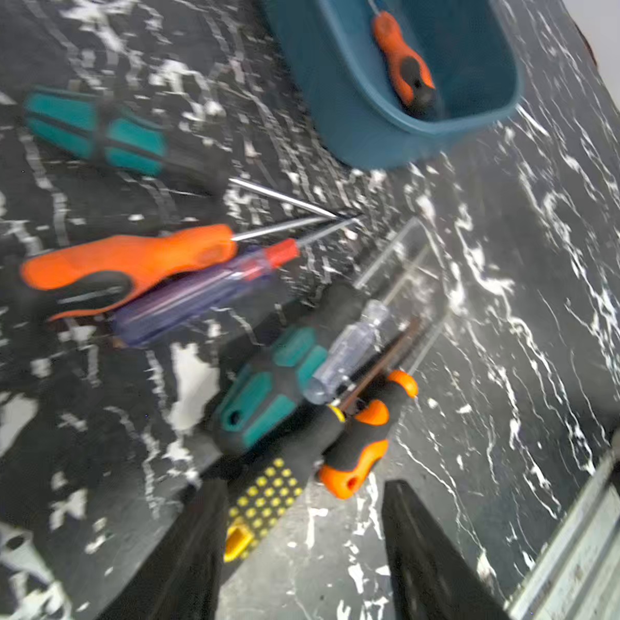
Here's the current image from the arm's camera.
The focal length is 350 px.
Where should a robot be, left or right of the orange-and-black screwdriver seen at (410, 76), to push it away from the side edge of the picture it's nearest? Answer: right
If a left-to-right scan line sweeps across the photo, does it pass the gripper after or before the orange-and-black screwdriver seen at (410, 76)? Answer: before
